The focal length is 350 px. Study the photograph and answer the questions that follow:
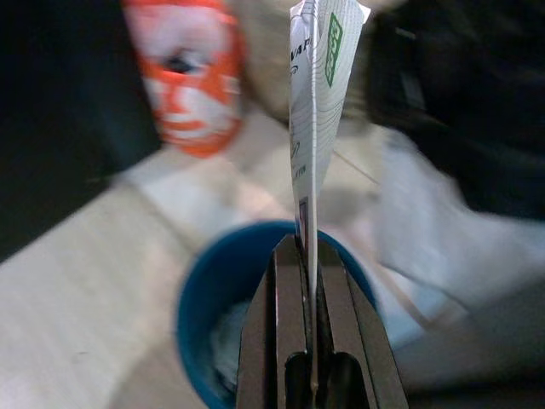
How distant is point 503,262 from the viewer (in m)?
0.485

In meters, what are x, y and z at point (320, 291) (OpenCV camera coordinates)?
(0.011, 0.021, 0.079)

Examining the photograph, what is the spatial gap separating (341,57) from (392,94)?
1.753ft

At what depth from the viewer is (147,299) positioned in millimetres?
768

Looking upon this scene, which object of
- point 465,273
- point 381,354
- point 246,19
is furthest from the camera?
point 246,19

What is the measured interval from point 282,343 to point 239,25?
3.115 ft

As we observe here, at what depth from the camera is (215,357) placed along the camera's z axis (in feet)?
2.220

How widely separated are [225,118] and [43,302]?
23.31 inches

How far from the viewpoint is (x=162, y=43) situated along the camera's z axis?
3.138ft

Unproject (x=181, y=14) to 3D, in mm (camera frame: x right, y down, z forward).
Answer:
(-239, -491, 907)

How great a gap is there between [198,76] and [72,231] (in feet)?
1.600

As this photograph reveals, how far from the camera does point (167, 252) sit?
2.731ft

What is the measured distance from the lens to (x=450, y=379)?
14.68 inches

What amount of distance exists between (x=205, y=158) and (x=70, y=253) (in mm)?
419

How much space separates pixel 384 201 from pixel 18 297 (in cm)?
79.7

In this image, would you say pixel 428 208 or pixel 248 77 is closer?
pixel 428 208

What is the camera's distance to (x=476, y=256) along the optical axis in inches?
20.38

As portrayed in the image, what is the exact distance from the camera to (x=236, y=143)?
103.7 centimetres

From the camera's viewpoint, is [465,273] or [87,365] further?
[87,365]

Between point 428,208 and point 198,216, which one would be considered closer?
point 428,208

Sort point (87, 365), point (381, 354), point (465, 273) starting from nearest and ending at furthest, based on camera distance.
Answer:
point (381, 354), point (465, 273), point (87, 365)

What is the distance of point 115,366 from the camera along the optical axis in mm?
687

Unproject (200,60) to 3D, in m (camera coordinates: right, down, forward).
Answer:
(-0.203, -0.395, 0.972)
